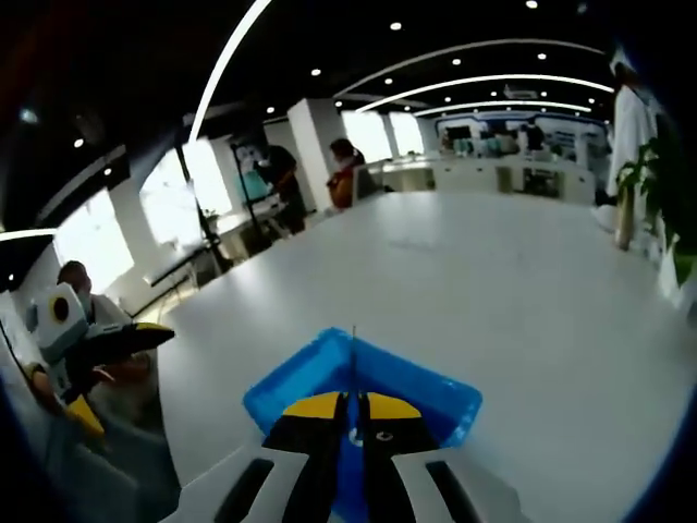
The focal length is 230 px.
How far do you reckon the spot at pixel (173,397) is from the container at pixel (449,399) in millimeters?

approx. 382 mm

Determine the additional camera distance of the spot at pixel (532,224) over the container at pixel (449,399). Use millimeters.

approx. 306 mm

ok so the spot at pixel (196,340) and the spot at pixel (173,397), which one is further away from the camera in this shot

the spot at pixel (196,340)

